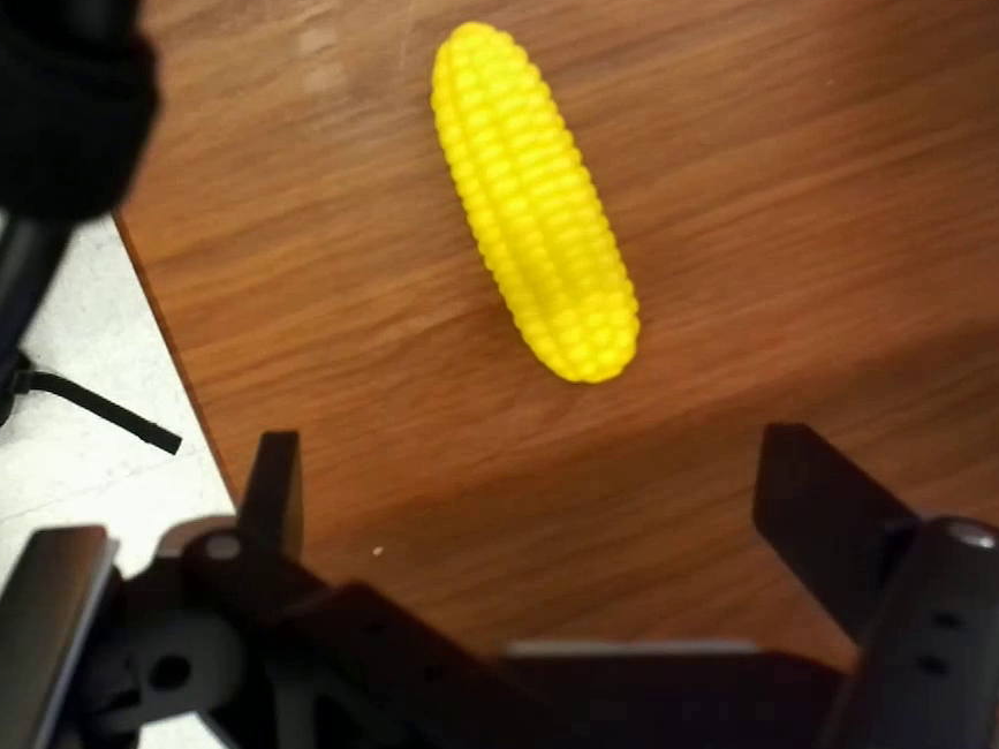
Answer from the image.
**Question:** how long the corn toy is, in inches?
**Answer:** roughly 3.7in

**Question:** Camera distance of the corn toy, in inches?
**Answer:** roughly 7.8in

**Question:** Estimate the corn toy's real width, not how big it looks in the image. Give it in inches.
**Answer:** roughly 1.2in

